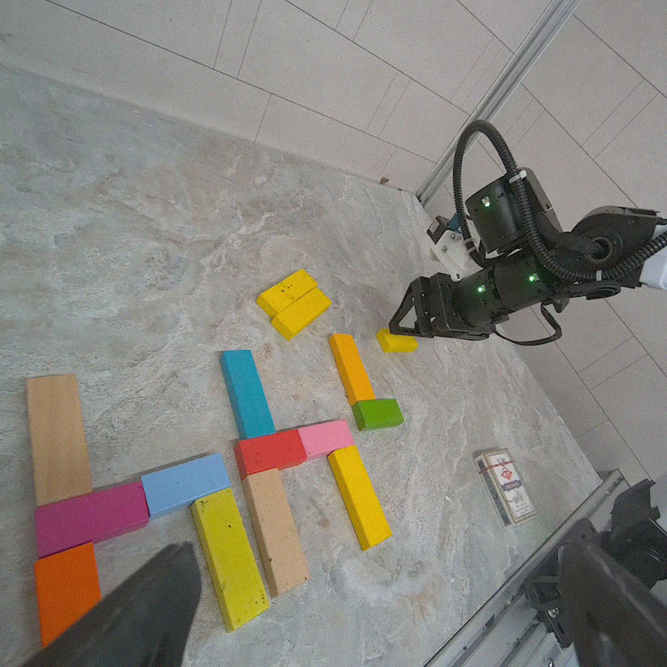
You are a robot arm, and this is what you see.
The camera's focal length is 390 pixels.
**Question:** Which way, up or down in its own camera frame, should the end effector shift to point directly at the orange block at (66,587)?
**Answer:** down

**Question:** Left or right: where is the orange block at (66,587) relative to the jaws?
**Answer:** left

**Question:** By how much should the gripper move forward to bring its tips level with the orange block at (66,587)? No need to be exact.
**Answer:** 8 cm

